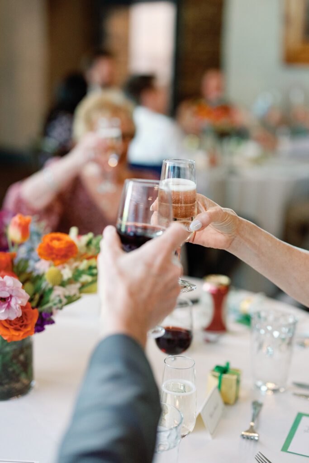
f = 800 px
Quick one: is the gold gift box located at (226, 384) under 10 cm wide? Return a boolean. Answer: True
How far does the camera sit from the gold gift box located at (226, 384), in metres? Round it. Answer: Approximately 1.22 m
